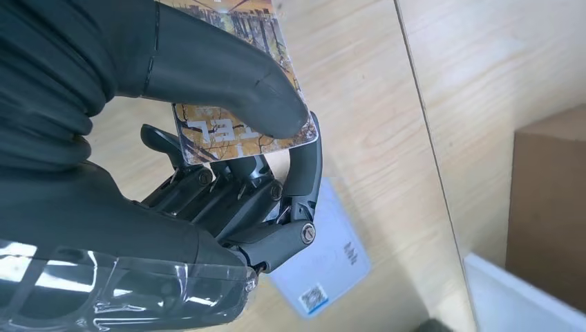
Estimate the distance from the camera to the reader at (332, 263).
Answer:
25.8 cm
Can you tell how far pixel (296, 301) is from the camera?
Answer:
25.4 cm
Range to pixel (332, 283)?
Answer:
26.4 cm
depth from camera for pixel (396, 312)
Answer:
34.0 cm
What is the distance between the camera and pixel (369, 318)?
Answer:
32.9 cm
